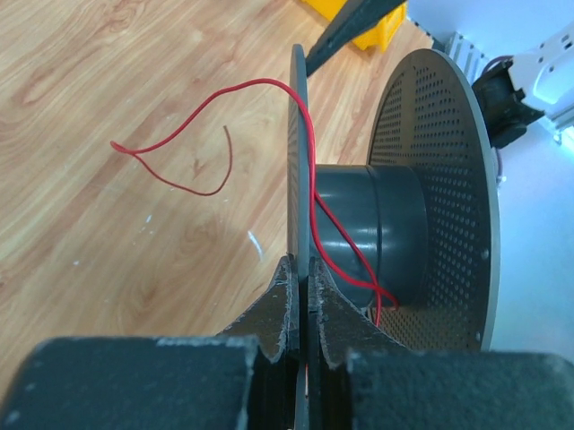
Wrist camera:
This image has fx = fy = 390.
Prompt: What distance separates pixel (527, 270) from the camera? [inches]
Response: ~22.7 inches

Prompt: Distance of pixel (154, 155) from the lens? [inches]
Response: ~15.4 inches

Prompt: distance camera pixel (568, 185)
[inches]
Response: ~28.7 inches

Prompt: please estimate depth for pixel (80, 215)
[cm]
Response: ~34.2 centimeters

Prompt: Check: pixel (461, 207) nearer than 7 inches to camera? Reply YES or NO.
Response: YES

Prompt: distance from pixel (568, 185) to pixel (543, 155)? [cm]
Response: ~7.9 centimeters

